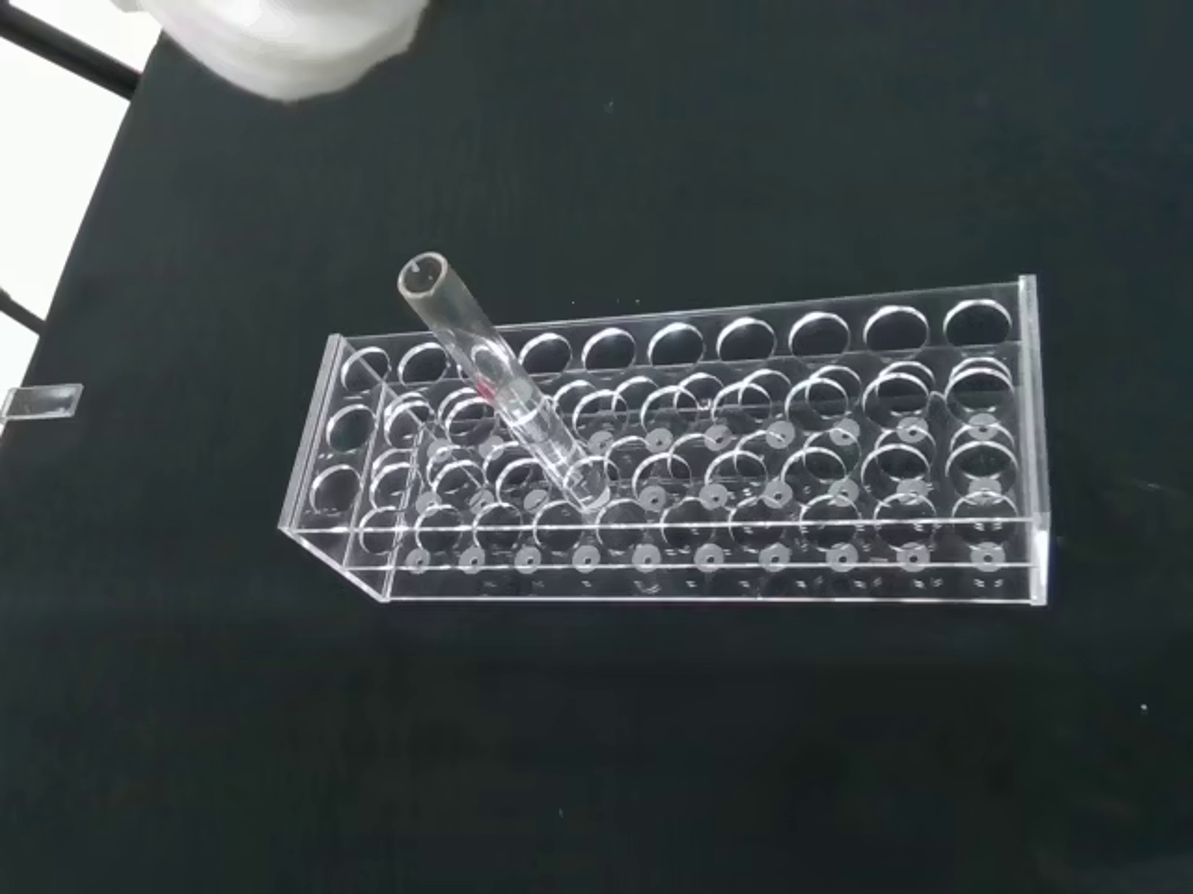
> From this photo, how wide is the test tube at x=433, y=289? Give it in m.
It's about 0.016 m across.
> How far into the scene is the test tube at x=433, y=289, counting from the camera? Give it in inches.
12.5 in, roughly.
